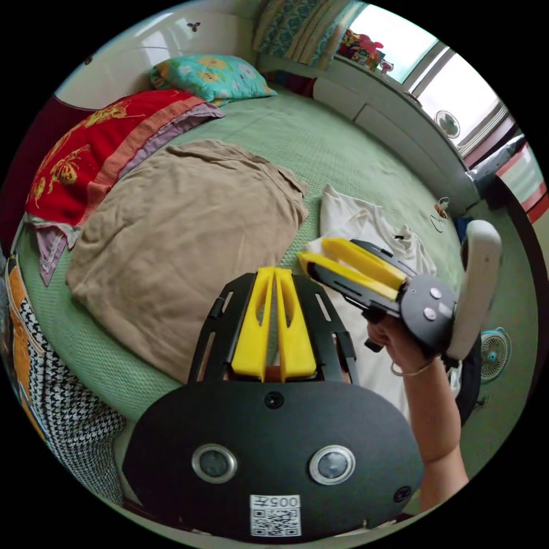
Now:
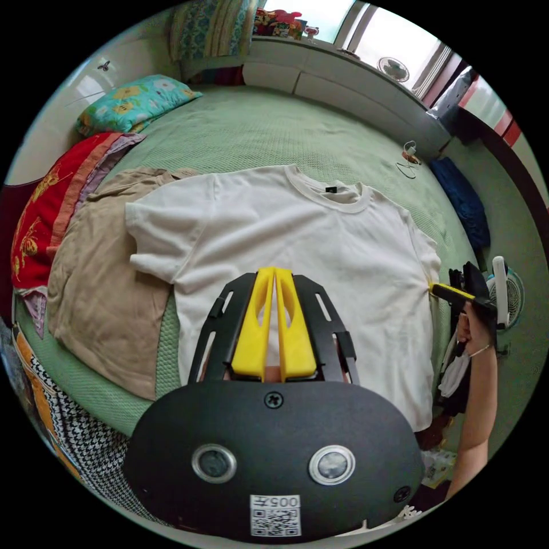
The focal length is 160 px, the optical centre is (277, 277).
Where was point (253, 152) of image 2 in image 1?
[335, 176]
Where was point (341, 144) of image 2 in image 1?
[393, 187]
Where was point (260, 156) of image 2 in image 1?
[341, 182]
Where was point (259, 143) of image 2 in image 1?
[339, 168]
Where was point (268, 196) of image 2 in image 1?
[352, 223]
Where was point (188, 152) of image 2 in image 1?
[277, 150]
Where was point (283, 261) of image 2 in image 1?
hidden
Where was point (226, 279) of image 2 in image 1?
hidden
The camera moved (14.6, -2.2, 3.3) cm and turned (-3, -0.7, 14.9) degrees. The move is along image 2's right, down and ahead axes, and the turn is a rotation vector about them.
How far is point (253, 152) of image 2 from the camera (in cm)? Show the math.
Same point in image 1: (335, 176)
Lens distortion: too large to triangulate
Depth: about 32.5 cm
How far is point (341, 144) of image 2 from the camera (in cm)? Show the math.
Same point in image 1: (393, 187)
Lens distortion: too large to triangulate
Depth: about 46.9 cm
